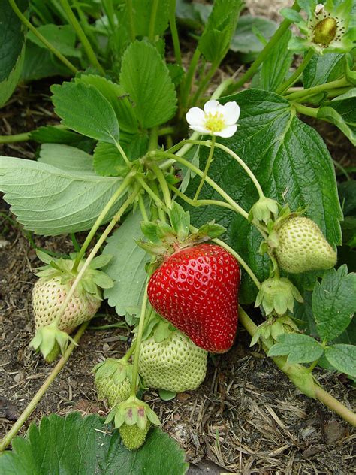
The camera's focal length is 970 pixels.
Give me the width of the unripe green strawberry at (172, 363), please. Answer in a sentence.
The physical width of the unripe green strawberry at (172, 363) comes out to 1.0 in.

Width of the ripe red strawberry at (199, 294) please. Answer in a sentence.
Side to side, the width of the ripe red strawberry at (199, 294) is about 1.3 in.

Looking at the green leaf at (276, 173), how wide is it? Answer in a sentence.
For the green leaf at (276, 173), the width is 2.2 in.

